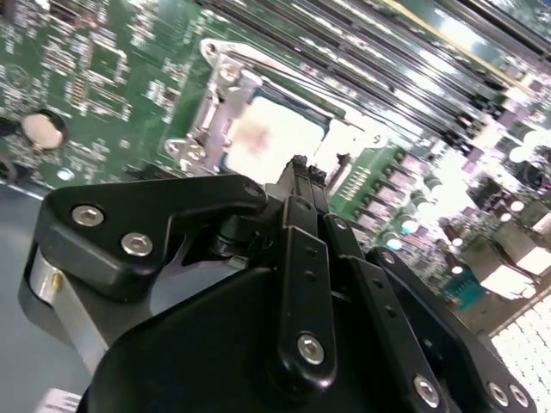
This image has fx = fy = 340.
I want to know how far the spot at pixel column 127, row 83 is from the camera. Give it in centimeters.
It's roughly 17.1 cm from the lens.
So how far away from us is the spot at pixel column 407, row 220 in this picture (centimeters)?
About 19.6 cm.
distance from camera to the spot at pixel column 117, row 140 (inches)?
It's about 7.4 in away.
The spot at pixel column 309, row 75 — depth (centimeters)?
Estimated at 16.3 cm.
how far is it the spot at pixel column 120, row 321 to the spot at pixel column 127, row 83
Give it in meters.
Somewhere around 0.141 m.
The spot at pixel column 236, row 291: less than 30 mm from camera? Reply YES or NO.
NO
